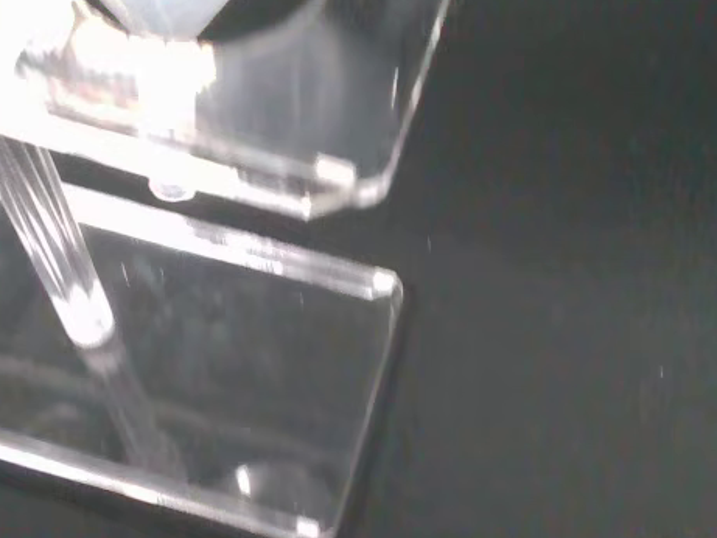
Who's farther from the camera here, the spot at column 103, row 94 or the spot at column 624, row 62? Answer: the spot at column 624, row 62
How far from the spot at column 624, row 62 is the spot at column 588, row 215? Give it in inches. Round it. Answer: 3 inches
If I'm looking through this camera, how far away is the spot at column 588, row 215? Give it in inches. Round it. Answer: 14 inches
Depth of the spot at column 310, row 431 from the viewer? Give it in inches. Round it. Answer: 12 inches
What's the distance to the spot at column 523, row 451 from the camera position? Give it in inches. Round it. Answer: 12 inches
From the camera, how far is the spot at column 70, row 392? Give it in inches. Round it. Answer: 12 inches
How far into the scene is the spot at column 437, row 238, counting from the camera? Give it in inches. Round it. Answer: 14 inches
